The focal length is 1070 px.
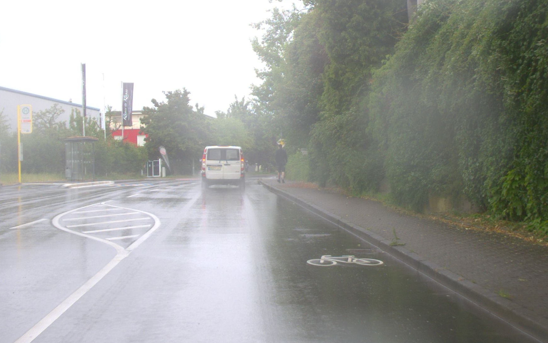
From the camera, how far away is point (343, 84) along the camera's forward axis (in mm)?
33223

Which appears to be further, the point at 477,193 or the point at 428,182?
the point at 428,182

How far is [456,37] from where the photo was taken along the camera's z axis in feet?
61.3

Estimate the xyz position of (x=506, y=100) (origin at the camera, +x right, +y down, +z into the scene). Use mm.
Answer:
(3656, -1105, 16912)

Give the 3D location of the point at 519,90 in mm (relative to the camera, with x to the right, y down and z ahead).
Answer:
(3299, -1075, 14399)

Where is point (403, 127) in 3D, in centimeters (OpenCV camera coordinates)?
(316, -106, 2613)

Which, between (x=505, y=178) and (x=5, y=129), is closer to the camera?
(x=505, y=178)

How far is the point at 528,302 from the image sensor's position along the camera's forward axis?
9.62 meters

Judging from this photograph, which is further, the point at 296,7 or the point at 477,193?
the point at 296,7

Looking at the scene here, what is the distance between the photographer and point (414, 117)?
82.7 feet

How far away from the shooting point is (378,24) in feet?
107

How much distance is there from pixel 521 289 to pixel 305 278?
1094 inches

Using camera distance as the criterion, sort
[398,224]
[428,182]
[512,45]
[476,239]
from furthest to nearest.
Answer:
1. [428,182]
2. [398,224]
3. [476,239]
4. [512,45]

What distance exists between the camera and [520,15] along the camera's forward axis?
47.0 feet

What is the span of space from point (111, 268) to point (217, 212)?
31.3m

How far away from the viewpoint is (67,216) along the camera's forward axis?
2374 cm

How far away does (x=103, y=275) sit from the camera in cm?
1266

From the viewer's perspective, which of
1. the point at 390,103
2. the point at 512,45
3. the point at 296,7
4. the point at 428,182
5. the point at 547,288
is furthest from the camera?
the point at 296,7

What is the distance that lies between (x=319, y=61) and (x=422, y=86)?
64.1 ft

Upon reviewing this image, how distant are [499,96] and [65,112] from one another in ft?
173

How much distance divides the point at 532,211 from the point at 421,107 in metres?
4.30

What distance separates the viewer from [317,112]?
38.1 metres

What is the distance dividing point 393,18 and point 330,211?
405 inches
